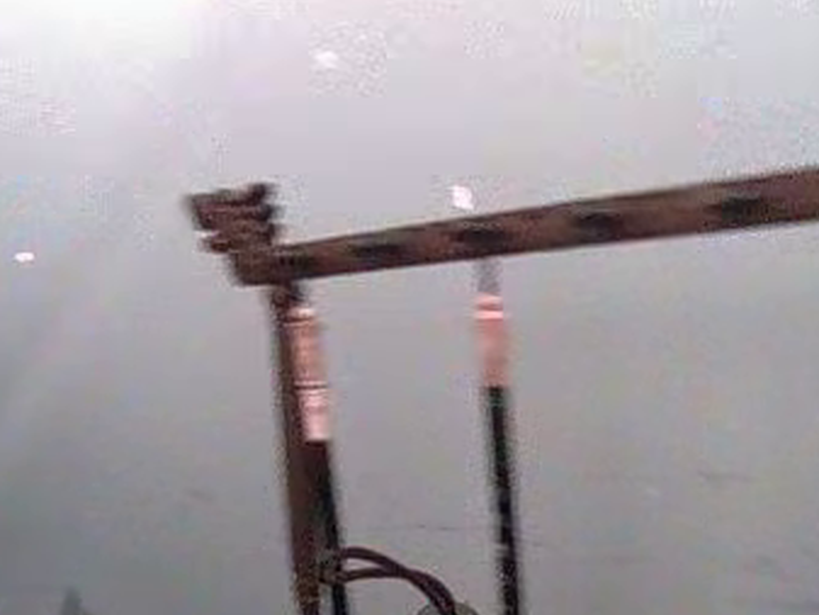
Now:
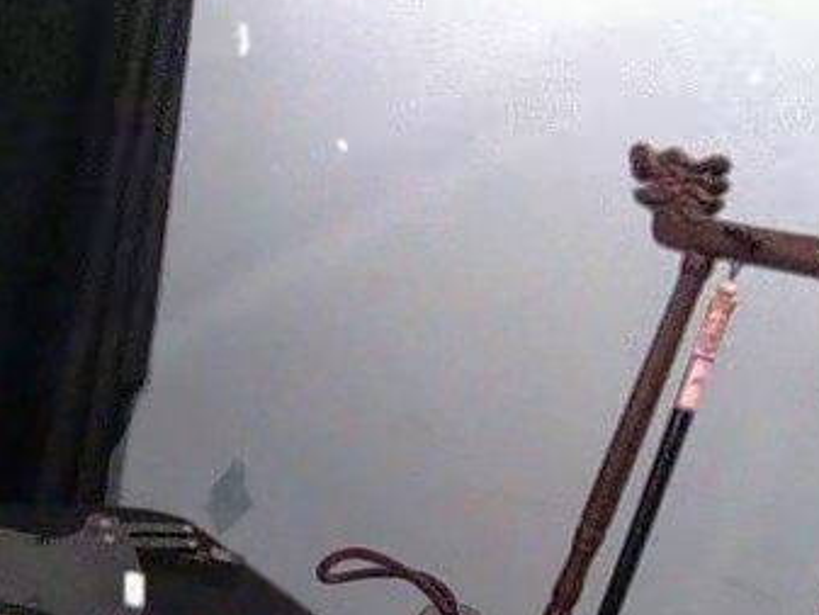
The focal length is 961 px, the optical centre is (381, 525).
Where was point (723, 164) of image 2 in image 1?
[261, 189]
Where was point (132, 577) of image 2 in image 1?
out of view
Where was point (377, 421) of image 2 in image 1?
[165, 503]
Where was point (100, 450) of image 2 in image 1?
out of view
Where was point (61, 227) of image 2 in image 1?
out of view
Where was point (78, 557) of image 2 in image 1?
out of view
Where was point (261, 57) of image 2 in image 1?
out of view
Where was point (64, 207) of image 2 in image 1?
out of view
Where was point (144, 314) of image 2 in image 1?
out of view
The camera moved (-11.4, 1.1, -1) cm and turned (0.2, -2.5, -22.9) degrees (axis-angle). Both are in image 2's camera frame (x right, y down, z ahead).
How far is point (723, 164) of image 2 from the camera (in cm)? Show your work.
Match in image 1: (261, 189)
Lens distortion: small
Corrected for the turn = (261, 189) rotated by (-0.2, 2.5, 22.9) degrees = (441, 181)
Parallax in x = 441 − 723 = -282 px
Pixels from centre = 441 − 381 = 60 px
Depth = (focal length × move right − pixels from centre × move ahead) / parallax = (961 × (-11.4) − 60 × (-1)) / (-282) = (-10955.4 − (-60)) / (-282) = -10895.4 / (-282) = 38.6 cm
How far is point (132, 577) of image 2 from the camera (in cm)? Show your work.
Match in image 1: out of view, so can't triangulate
Depth by eye ≈ 41.4 cm
